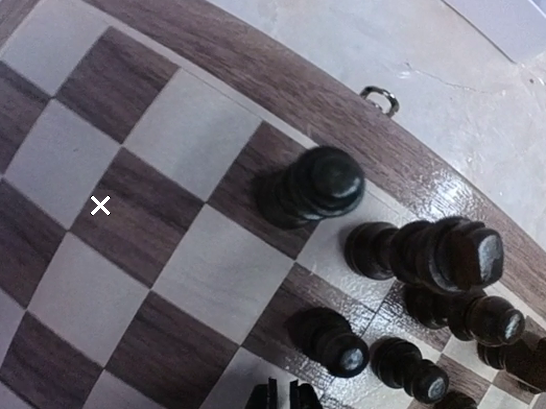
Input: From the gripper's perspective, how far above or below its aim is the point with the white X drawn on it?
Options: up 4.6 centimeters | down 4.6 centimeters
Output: up 4.6 centimeters
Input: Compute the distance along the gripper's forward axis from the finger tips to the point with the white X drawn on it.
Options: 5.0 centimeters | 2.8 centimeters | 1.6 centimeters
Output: 2.8 centimeters
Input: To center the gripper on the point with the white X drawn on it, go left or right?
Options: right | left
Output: left
